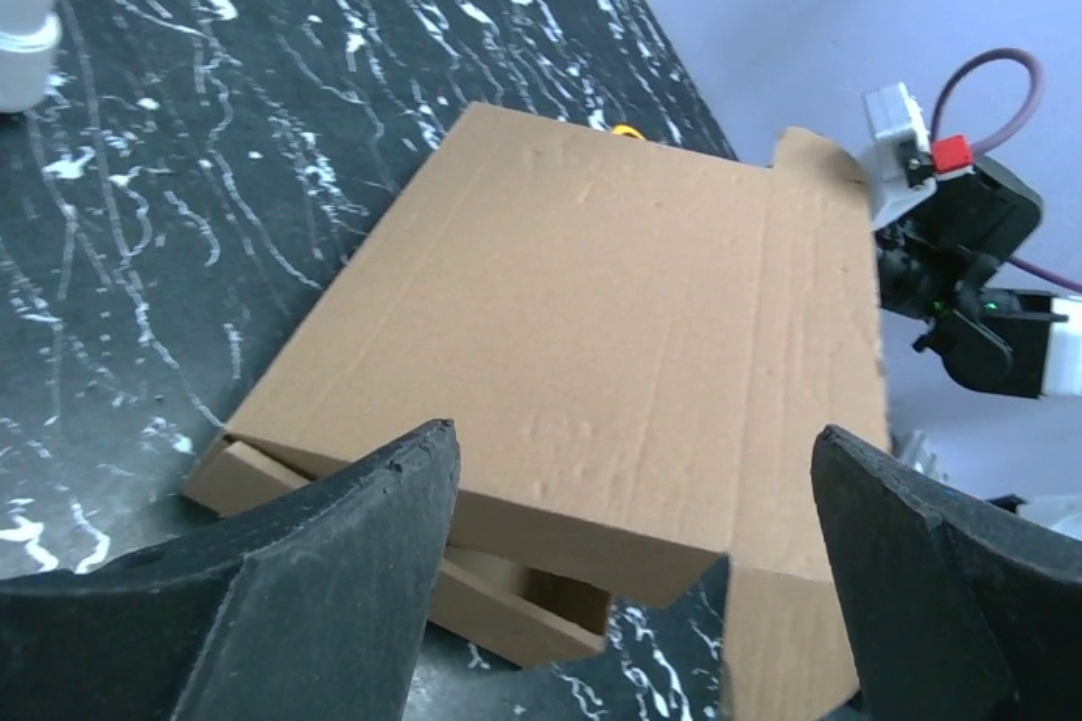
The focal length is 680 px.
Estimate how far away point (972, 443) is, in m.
0.809
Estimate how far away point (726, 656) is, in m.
0.220
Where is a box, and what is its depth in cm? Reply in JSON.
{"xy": [603, 291], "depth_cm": 30.8}
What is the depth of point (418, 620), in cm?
12.2
